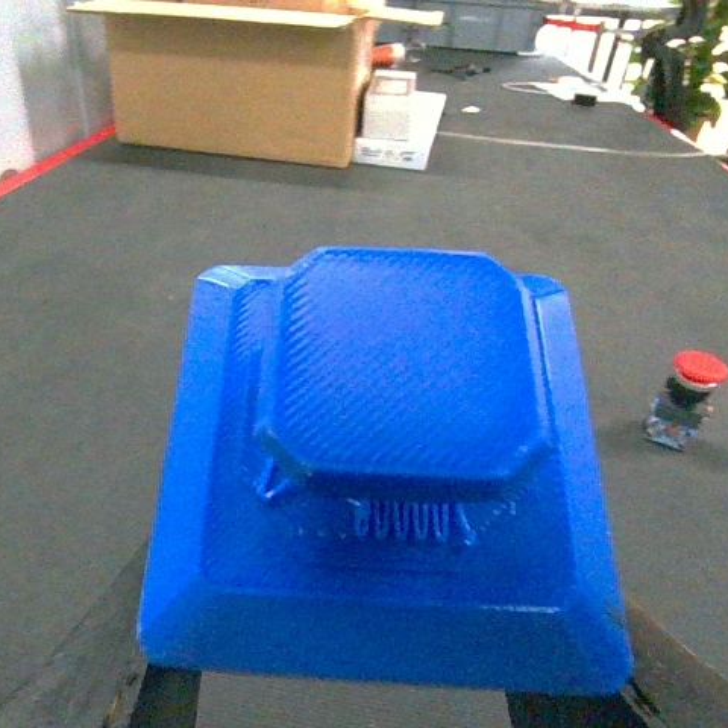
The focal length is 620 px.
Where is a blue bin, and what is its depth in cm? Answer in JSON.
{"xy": [326, 549], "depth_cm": 6.4}
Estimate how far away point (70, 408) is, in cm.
54.4
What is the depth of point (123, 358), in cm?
61.4
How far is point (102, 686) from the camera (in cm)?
6.2
